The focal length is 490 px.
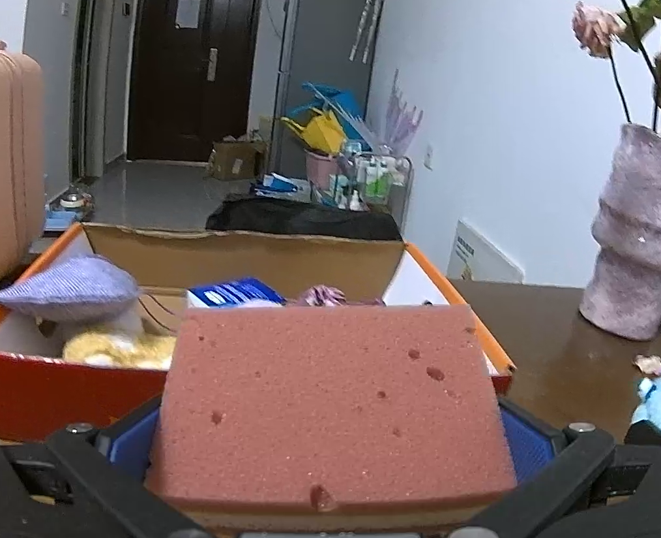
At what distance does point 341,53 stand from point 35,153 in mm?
2662

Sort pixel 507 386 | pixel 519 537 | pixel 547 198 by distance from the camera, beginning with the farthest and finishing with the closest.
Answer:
pixel 547 198, pixel 507 386, pixel 519 537

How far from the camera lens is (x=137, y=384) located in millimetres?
242

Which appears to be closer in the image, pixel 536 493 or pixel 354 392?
pixel 536 493

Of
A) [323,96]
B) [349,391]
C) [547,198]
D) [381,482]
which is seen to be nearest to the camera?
[381,482]

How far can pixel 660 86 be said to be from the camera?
39.3 cm

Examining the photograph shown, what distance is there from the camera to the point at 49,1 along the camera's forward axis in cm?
222.1

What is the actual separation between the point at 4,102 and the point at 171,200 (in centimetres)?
321.6

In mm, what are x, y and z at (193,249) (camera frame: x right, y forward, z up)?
(-130, 454, 19)

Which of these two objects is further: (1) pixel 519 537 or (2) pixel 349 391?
(2) pixel 349 391

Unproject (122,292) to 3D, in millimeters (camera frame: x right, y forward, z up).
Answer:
(-130, 285, -14)

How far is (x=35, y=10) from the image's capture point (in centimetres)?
207.9

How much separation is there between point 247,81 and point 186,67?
0.608 metres

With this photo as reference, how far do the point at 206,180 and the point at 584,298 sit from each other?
381.3 cm

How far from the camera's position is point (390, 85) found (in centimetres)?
242.1

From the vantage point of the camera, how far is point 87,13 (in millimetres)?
3009

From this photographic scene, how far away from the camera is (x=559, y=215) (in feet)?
3.306

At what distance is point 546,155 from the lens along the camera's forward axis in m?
1.066

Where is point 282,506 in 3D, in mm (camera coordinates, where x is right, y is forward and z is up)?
(-11, 100, -53)

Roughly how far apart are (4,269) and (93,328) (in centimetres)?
21.2

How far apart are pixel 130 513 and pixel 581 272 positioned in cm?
102.2

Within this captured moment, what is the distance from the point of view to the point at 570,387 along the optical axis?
399 mm

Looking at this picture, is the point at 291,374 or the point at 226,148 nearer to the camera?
the point at 291,374
